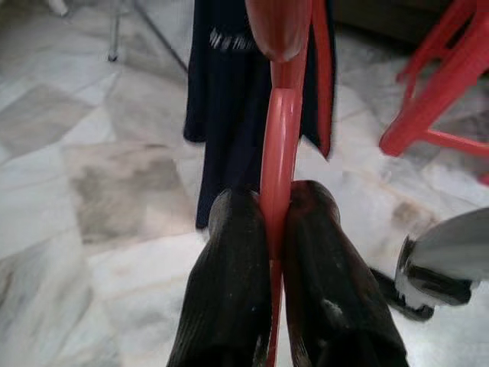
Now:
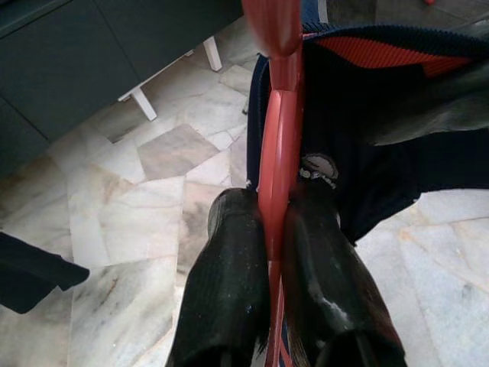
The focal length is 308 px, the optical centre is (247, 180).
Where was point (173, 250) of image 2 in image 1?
[72, 223]
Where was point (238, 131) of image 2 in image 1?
[109, 81]
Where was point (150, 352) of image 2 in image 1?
[79, 328]
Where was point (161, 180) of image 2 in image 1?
[32, 153]
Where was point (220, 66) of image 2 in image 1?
[65, 10]
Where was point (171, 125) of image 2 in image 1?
[22, 88]
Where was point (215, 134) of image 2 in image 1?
[82, 90]
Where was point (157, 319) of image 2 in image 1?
[75, 297]
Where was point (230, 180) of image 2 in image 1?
[115, 135]
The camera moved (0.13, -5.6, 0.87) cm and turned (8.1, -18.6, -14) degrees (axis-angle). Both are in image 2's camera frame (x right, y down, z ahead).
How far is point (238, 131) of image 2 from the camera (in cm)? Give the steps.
In image 1: (109, 81)
Lens distortion: small
Without the rotation = (109, 81) rotated by (-8.1, 18.6, 14) degrees = (239, 117)
Shift in y = 117 - 131 = -14 px
Pixels from centre = 117 - 180 = -63 px
Depth = (focal length * move down - pixels from centre * move ahead) / shift = (308 * (-5.6) - (-63) * 0.87) / (-14) = (-1724.8 - (-54.81)) / (-14) = -1669.99 / (-14) = 119.3 cm
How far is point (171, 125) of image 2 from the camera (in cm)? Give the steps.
In image 1: (22, 88)
Lens distortion: small
Without the rotation = (22, 88) rotated by (-8.1, 18.6, 14) degrees = (172, 112)
Shift in y = 112 - 125 = -13 px
Pixels from centre = 112 - 180 = -68 px
Depth = (focal length * move down - pixels from centre * move ahead) / shift = (308 * (-5.6) - (-68) * 0.87) / (-13) = (-1724.8 - (-59.16)) / (-13) = -1665.64 / (-13) = 128.1 cm
